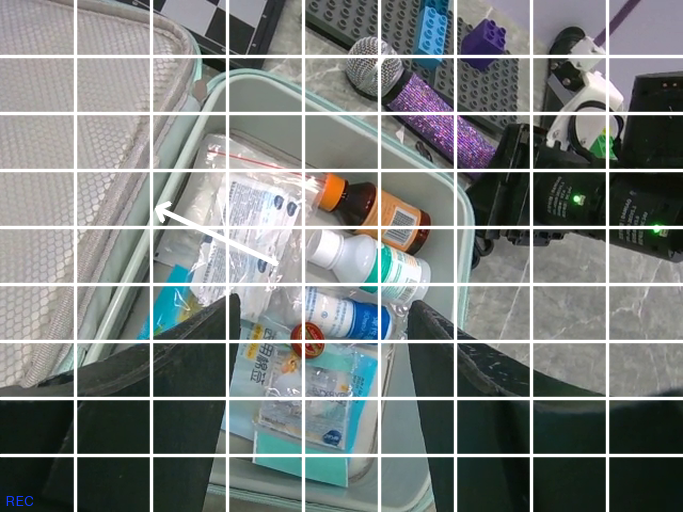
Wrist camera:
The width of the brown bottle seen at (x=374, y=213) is 0.040 meters.
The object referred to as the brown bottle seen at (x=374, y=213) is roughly 0.097 meters long.
